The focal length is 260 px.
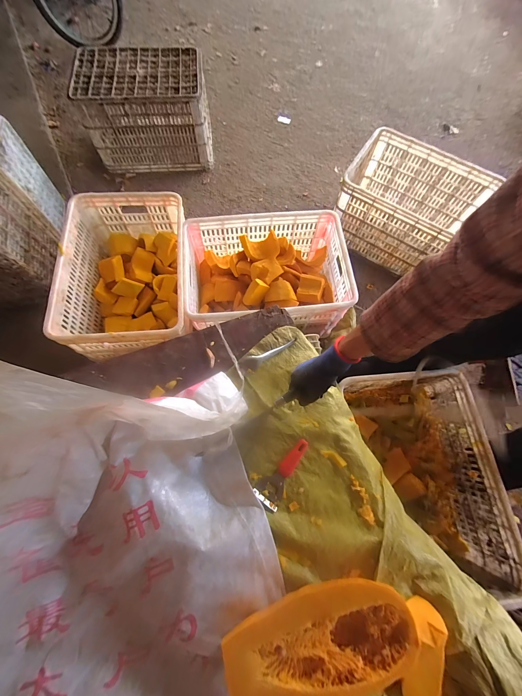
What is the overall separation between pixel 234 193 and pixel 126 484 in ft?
4.38

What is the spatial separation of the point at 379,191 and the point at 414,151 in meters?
0.22

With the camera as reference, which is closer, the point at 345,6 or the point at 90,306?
the point at 90,306

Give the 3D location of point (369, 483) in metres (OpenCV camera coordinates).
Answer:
(0.239, 0.297, 0.578)

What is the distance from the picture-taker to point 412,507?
768mm

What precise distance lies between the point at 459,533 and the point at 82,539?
1.00 metres

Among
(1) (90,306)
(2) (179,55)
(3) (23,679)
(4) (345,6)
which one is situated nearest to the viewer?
(3) (23,679)

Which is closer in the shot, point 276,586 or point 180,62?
point 276,586

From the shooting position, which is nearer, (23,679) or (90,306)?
(23,679)

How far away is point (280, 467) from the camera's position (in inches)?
22.54

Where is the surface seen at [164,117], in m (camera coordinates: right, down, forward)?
(-0.413, -0.982, 1.122)

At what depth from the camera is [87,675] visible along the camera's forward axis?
1.475 feet

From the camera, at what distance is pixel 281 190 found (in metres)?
1.35

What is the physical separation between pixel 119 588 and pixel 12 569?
0.18 metres

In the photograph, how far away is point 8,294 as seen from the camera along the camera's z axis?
952mm

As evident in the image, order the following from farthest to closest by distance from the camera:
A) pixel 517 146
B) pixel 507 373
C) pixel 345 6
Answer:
pixel 345 6 > pixel 517 146 > pixel 507 373

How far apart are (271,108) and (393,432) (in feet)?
6.10

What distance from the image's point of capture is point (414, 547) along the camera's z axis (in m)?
0.54

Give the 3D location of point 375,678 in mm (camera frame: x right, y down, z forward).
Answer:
(182, 524, 417)

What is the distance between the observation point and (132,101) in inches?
41.10

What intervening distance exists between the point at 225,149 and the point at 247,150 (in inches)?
4.61

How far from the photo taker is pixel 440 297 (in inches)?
12.54

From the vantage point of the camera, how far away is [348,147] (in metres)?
1.45
